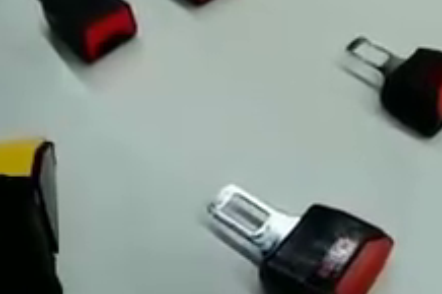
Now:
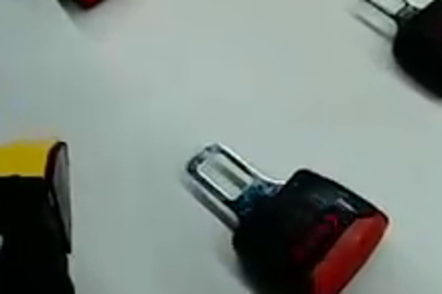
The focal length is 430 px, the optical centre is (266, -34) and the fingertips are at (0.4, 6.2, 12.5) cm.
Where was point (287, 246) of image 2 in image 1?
[310, 271]
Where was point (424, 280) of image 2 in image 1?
out of view
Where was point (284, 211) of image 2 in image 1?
[302, 242]
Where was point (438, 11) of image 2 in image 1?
[420, 61]
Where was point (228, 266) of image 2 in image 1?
out of view
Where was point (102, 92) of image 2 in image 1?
[113, 142]
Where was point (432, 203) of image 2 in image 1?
[429, 228]
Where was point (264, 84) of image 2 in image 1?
[267, 131]
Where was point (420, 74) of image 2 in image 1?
[406, 117]
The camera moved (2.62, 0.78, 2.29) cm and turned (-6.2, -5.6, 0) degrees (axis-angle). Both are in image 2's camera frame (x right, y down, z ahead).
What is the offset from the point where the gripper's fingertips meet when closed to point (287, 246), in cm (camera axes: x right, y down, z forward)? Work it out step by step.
In image 1: (310, 271)
Lens distortion: too large to triangulate
Estimated depth ~ 13.2 cm
Right of the camera ~ 0.8 cm
Down from the camera ~ 10.2 cm
From the fingertips = (right, down, depth) - fingertips = (0.8, 10.2, 13.2) - (0.4, 6.2, 12.5) = (0.4, 4.0, 0.7) cm
Is that point where the fingertips would close? no
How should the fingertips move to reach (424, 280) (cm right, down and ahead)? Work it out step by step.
In image 1: out of view, so can't triangulate
Estimated depth ~ 14.0 cm
Right of the camera ~ 6.9 cm
Down from the camera ~ 13.7 cm
From the fingertips = (right, down, depth) - fingertips = (6.9, 13.7, 14.0) - (0.4, 6.2, 12.5) = (6.5, 7.5, 1.5) cm
Is that point where the fingertips would close? no
